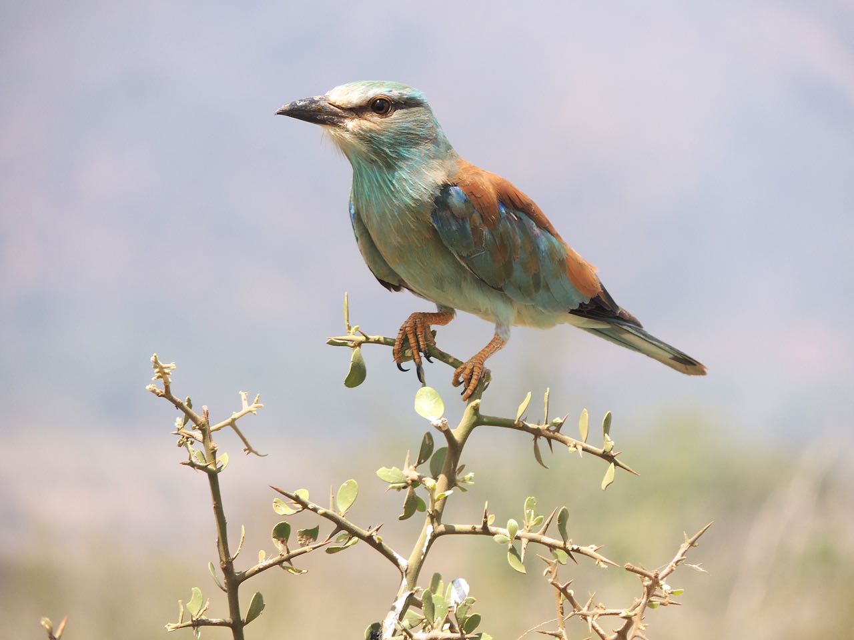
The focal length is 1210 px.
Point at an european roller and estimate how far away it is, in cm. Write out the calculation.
Pixel: (460, 231)
Edges: (307, 98), (699, 375)
Size in pixels = √((699 - 307)² + (375 - 98)²) = 480 px
True size ≈ 27.0 cm
Distance from the camera = focal length · true size / size in pixels = 1210 · 27.0 / 480 = 68.1 cm
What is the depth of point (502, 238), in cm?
69.3
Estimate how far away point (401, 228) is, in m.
0.67
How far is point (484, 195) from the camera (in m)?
0.68
